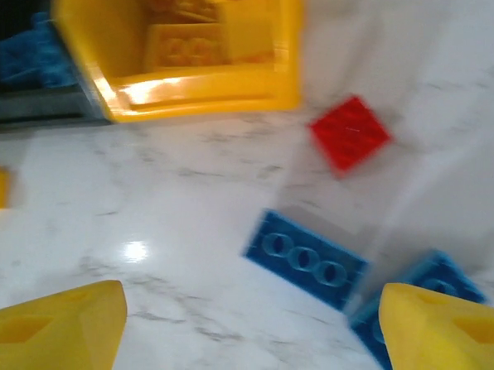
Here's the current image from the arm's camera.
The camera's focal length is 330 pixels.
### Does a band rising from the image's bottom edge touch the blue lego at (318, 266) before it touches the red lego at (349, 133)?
yes

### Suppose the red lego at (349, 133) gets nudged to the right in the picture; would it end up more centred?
no

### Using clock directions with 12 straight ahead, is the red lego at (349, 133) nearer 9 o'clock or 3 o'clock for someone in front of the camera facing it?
9 o'clock

